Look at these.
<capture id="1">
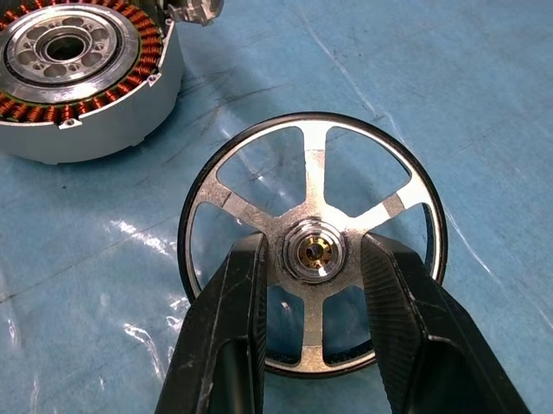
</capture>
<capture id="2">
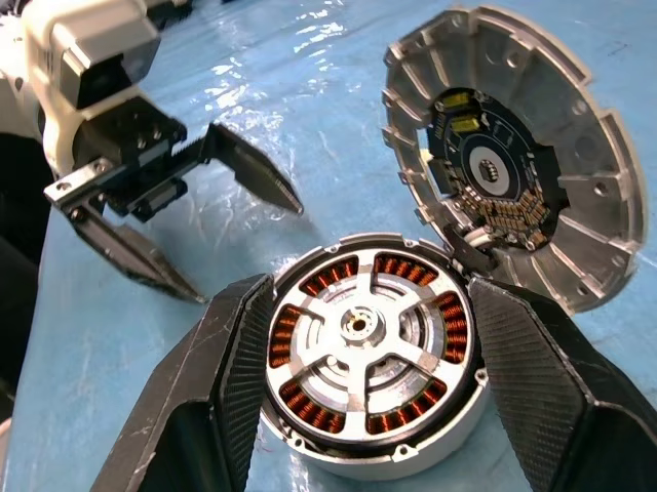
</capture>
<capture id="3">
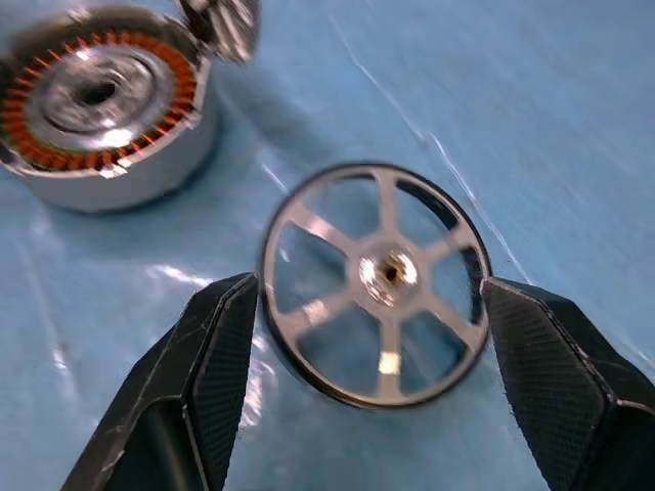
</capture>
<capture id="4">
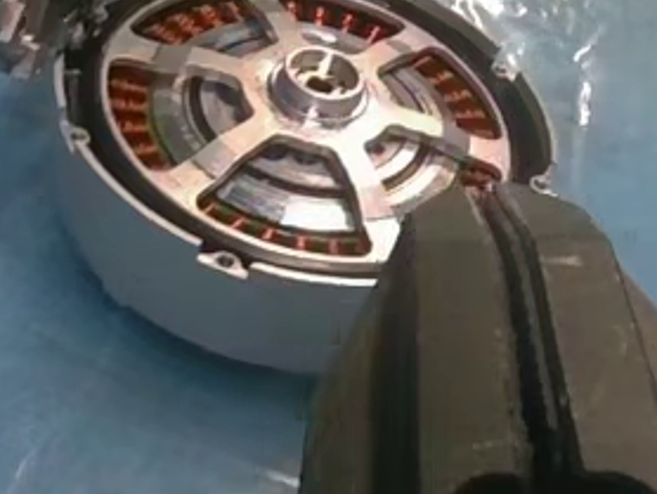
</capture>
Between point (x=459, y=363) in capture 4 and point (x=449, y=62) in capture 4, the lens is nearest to point (x=459, y=363) in capture 4.
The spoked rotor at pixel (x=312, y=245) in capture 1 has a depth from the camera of 10 cm.
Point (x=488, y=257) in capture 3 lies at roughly 15 cm from the camera.
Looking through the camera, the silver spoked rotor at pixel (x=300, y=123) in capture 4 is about 16 cm away.
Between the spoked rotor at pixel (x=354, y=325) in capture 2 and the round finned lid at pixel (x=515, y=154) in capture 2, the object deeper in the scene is the spoked rotor.
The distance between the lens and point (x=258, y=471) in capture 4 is 15 cm.
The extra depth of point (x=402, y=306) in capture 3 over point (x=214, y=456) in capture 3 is 7 cm.
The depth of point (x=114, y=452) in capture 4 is 15 cm.
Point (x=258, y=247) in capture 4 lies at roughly 14 cm from the camera.
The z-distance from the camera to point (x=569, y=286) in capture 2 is 11 cm.
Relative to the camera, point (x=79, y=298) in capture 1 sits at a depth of 12 cm.
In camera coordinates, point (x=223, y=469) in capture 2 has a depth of 6 cm.
